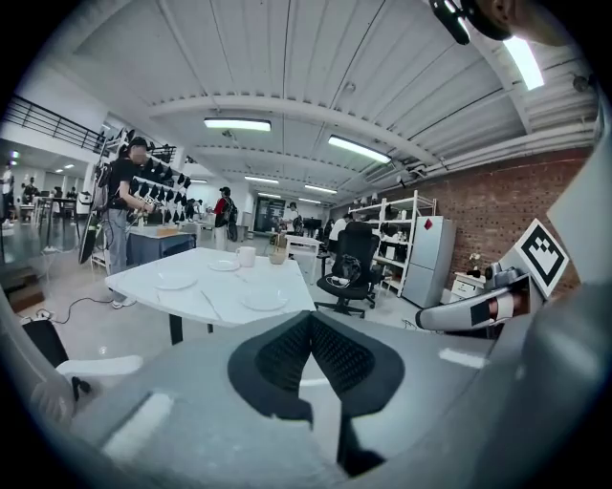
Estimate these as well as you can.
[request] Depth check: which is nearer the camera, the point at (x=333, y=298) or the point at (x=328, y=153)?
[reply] That would be the point at (x=333, y=298).
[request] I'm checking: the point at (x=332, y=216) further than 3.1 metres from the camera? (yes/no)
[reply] Yes.
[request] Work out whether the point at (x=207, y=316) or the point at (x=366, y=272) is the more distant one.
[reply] The point at (x=366, y=272) is the more distant one.
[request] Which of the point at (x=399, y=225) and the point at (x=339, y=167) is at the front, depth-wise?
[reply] The point at (x=399, y=225) is the nearer one.
